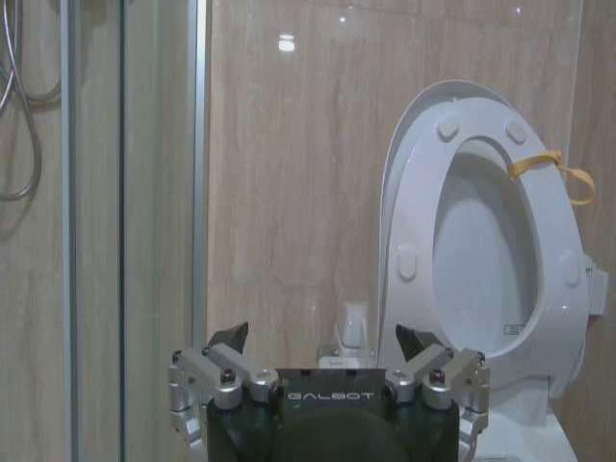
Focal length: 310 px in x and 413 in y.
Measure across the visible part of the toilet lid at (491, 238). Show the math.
Physical size ≈ 36.0 cm
Edge pixels: (379, 238), (579, 238)
Apparent size = 579 − 379 = 200 px
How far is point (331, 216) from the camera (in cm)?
85.7
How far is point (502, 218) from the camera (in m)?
0.63
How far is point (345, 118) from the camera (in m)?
0.86
